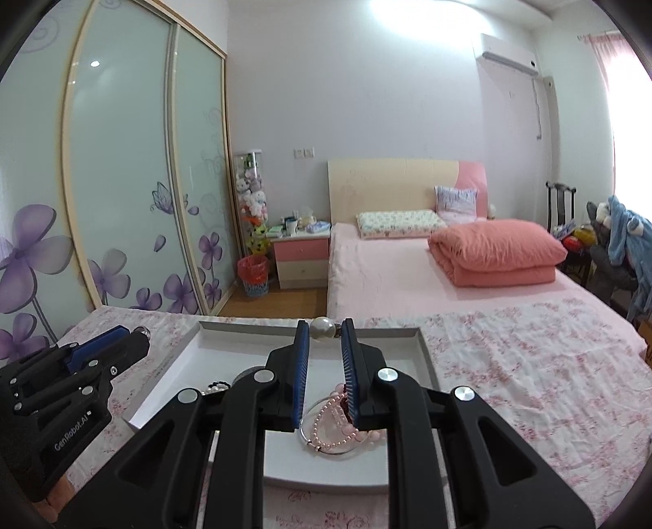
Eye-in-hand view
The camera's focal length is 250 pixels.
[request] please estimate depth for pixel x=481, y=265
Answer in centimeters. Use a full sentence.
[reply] The estimated depth of pixel x=481, y=265 from the camera is 96.2 cm.
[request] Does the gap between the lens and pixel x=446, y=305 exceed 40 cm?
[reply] Yep
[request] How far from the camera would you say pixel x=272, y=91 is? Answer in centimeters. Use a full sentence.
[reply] The range from the camera to pixel x=272, y=91 is 182.5 cm.
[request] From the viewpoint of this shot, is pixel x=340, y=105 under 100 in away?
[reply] Yep
